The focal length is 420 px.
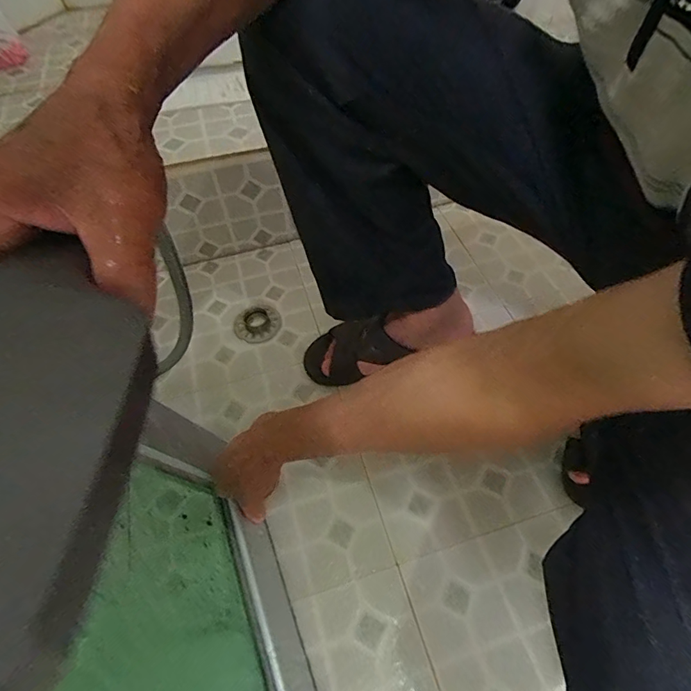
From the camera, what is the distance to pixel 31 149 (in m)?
0.17

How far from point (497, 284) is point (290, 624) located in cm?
57.2

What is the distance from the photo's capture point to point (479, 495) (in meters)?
0.51

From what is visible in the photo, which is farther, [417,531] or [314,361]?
[314,361]

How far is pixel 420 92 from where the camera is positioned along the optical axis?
1.174 ft

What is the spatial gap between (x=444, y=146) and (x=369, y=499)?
0.40 meters

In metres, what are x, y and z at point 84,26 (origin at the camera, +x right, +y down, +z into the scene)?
(-0.572, -0.700, 0.925)

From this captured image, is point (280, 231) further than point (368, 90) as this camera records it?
Yes

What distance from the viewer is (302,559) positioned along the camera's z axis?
0.48m

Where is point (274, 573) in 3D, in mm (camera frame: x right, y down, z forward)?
(-80, 258, 478)

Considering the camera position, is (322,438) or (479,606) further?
(479,606)

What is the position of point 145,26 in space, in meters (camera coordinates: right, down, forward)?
(-0.099, -0.157, 0.207)

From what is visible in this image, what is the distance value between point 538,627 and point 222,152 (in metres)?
0.72

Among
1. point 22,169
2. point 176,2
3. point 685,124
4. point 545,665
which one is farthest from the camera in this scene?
point 545,665

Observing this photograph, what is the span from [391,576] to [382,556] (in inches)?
0.88

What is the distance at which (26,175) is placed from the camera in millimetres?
165

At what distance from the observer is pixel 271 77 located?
0.34 metres

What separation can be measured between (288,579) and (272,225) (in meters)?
0.56

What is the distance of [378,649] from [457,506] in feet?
0.56

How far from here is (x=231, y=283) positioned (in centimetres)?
71.8

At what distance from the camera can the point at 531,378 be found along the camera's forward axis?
24.0cm

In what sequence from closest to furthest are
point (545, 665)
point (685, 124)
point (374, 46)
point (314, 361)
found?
1. point (685, 124)
2. point (374, 46)
3. point (545, 665)
4. point (314, 361)

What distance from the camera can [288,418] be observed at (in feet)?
1.26
